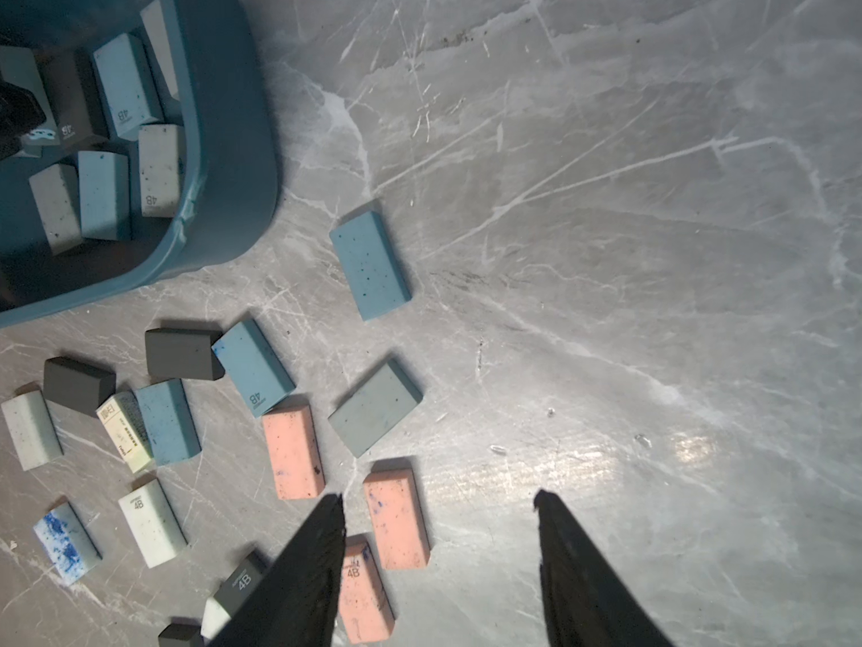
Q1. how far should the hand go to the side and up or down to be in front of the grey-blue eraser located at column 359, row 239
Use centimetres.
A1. left: 4 cm, up: 3 cm

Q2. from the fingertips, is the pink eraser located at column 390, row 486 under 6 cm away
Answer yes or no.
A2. no

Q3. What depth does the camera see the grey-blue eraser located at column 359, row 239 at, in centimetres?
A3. roughly 18 cm

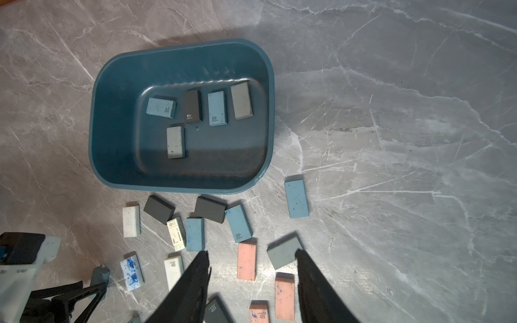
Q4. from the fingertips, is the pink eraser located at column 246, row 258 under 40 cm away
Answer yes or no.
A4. yes

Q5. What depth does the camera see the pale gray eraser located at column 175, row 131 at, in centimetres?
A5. roughly 27 cm

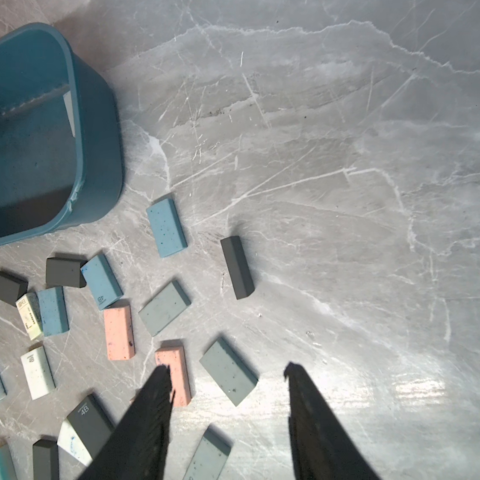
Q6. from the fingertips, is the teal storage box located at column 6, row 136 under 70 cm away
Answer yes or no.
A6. yes

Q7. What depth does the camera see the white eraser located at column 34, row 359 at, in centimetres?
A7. roughly 30 cm

